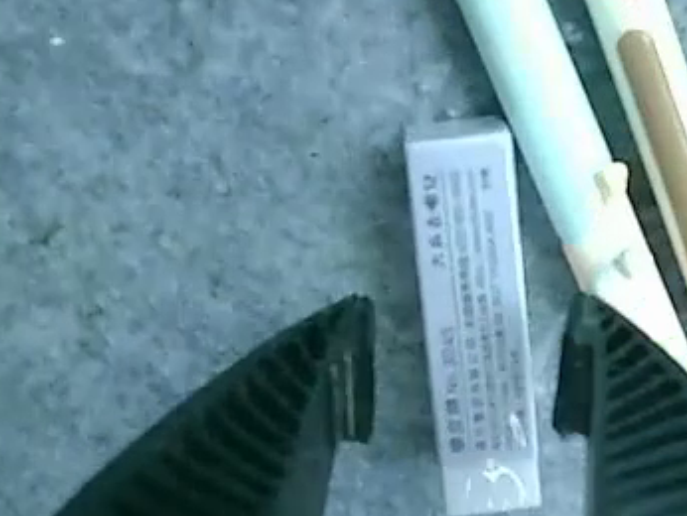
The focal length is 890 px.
0.031 m wide hole, the eraser pass or not
Answer:
Yes
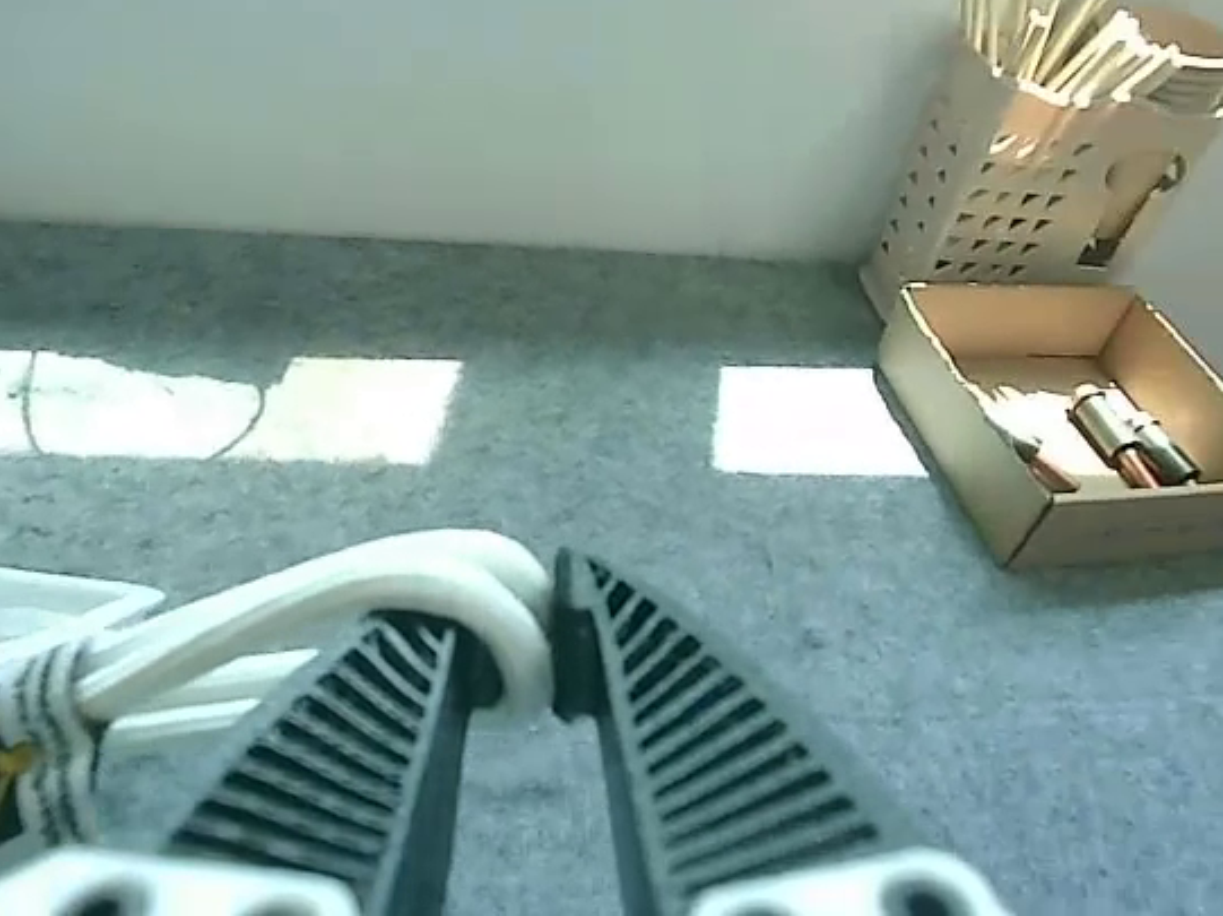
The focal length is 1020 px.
0.4 m wide hole, the cardboard box pass or not
Answer:
Yes
